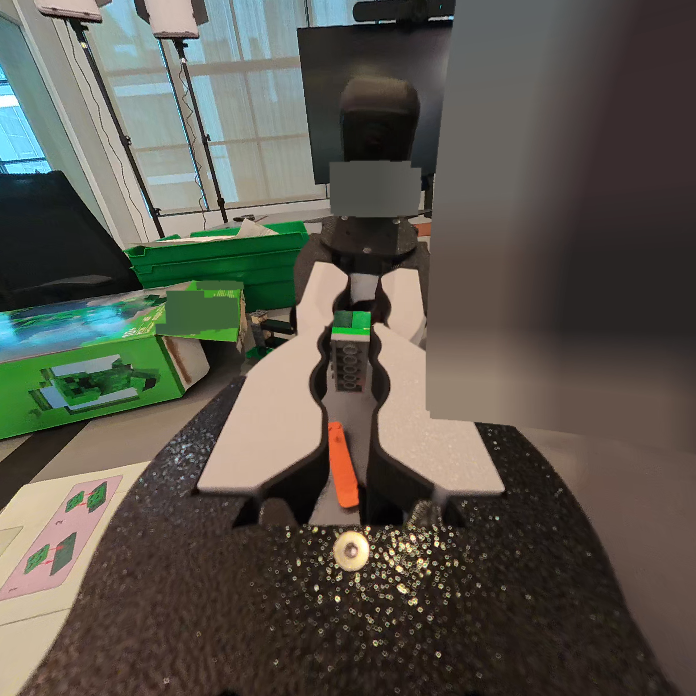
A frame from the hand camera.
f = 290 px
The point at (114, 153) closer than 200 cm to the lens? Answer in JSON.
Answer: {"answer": false}
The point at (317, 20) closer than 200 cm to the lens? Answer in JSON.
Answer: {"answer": false}
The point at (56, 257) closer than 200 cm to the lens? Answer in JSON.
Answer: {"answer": true}
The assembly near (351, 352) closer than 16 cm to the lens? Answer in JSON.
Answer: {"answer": true}
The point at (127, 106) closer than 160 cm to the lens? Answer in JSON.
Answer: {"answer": false}
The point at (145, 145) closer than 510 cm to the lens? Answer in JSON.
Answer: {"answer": true}
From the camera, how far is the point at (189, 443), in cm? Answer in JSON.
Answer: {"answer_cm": 7}
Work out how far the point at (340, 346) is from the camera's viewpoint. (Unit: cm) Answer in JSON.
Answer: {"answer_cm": 13}
